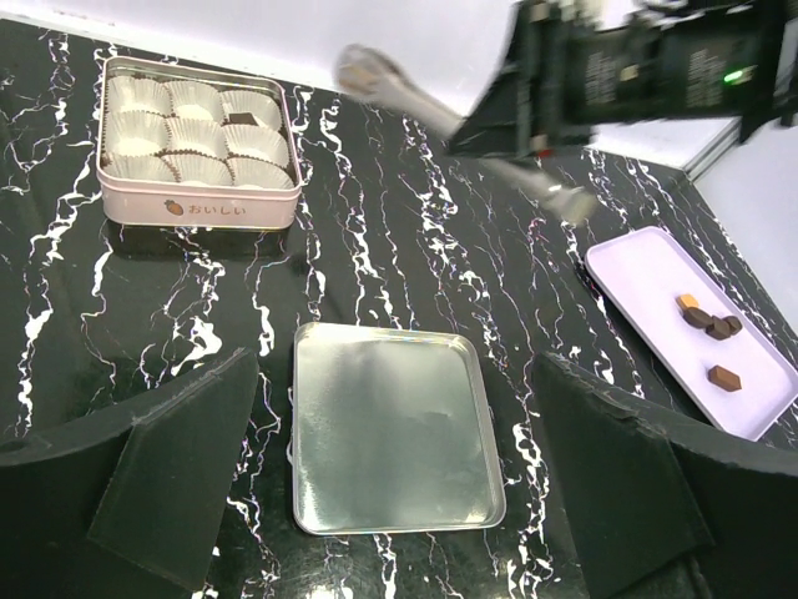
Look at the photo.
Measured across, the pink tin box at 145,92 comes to 7.4 inches.
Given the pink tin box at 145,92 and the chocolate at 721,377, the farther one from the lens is the chocolate.
